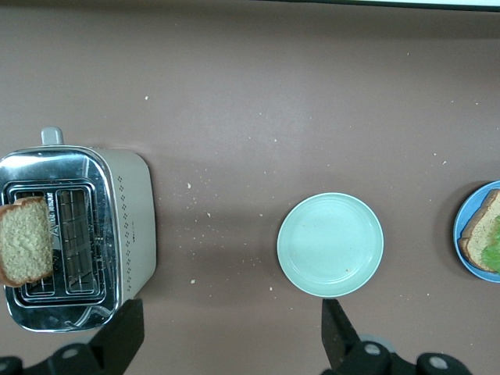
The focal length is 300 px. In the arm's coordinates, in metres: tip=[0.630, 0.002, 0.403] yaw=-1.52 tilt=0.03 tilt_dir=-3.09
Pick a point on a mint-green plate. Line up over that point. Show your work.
Mint-green plate: pixel (330, 237)
Spot straight below the gripper: (247, 198)
Offset right in the picture ≈ 0.158 m
Offset up in the picture ≈ -0.078 m
Picture right, in the arm's axes = (cos(yaw), sin(yaw)) = (cos(-1.52), sin(-1.52)) = (0.051, -0.999)
Picture up, in the arm's axes = (-sin(yaw), cos(yaw)) = (0.999, 0.051)
Move = offset right × picture right + offset up × picture up = 0.158 × (0.051, -0.999) + (-0.078) × (0.999, 0.051) = (-0.070, -0.162) m
New position = tip + move = (0.630, 0.002) + (-0.070, -0.162) = (0.560, -0.160) m
Length of the move = √((-0.070)² + (-0.162)²) = 0.176 m
Already lined up (within 0.02 m)? 0.176 ≥ 0.02, so no
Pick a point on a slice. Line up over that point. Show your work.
Slice: pixel (25, 224)
Spot straight below the gripper: (247, 198)
Offset right in the picture ≈ -0.271 m
Offset up in the picture ≈ 0.000 m
Picture right, in the arm's axes = (cos(yaw), sin(yaw)) = (cos(-1.52), sin(-1.52)) = (0.051, -0.999)
Picture up, in the arm's axes = (-sin(yaw), cos(yaw)) = (0.999, 0.051)
Move = offset right × picture right + offset up × picture up = -0.271 × (0.051, -0.999) + 0.000 × (0.999, 0.051) = (-0.014, 0.271) m
New position = tip + move = (0.630, 0.002) + (-0.014, 0.271) = (0.616, 0.273) m
Length of the move = √((-0.014)² + 0.271²) = 0.271 m
Already lined up (within 0.02 m)? 0.271 ≥ 0.02, so no
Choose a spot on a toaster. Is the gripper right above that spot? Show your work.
Toaster: pixel (96, 191)
Spot straight below the gripper: (247, 198)
Offset right in the picture ≈ -0.187 m
Offset up in the picture ≈ 0.039 m
Picture right, in the arm's axes = (cos(yaw), sin(yaw)) = (cos(-1.52), sin(-1.52)) = (0.051, -0.999)
Picture up, in the arm's axes = (-sin(yaw), cos(yaw)) = (0.999, 0.051)
Move = offset right × picture right + offset up × picture up = -0.187 × (0.051, -0.999) + 0.039 × (0.999, 0.051) = (0.029, 0.189) m
New position = tip + move = (0.630, 0.002) + (0.029, 0.189) = (0.659, 0.191) m
Length of the move = √(0.029² + 0.189²) = 0.191 m
Lined up (within 0.02 m)? 0.191 ≥ 0.02, so no
